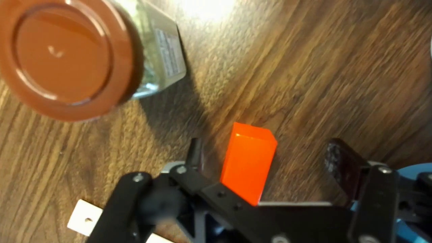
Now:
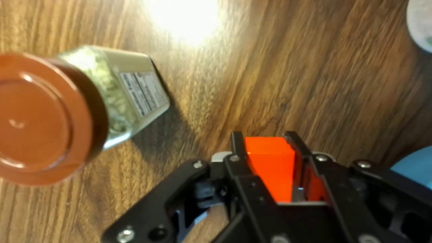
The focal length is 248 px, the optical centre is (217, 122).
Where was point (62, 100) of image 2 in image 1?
[108, 36]
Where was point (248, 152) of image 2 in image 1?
moved
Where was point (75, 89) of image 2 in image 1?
[123, 29]
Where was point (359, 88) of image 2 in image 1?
[371, 96]
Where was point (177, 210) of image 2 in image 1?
on the gripper
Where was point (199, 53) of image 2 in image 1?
[226, 29]
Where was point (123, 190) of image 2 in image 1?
[120, 149]
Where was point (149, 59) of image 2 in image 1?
[175, 23]
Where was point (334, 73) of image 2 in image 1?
[351, 76]
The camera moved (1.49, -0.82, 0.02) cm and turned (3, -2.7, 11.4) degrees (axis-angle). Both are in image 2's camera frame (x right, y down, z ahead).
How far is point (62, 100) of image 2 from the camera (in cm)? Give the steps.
Same point in image 1: (108, 36)
Lens distortion: small
With the camera's turn undone = (108, 36) rotated by (-3, 2.7, -11.4) degrees = (110, 73)
Shift in x = 110 - 62 = 48 px
Pixels from centre = 110 - 217 = -107 px
Depth = (focal length * move right - pixels from centre * move ahead) / shift = (248 * 1.49 - (-107) * 0.02) / 48 = (369.52 - (-2.14)) / 48 = 371.66 / 48 = 7.7 cm
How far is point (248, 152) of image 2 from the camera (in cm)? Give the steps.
Same point in image 1: it moved, so can't triangulate
Estimated depth ~ 14.4 cm
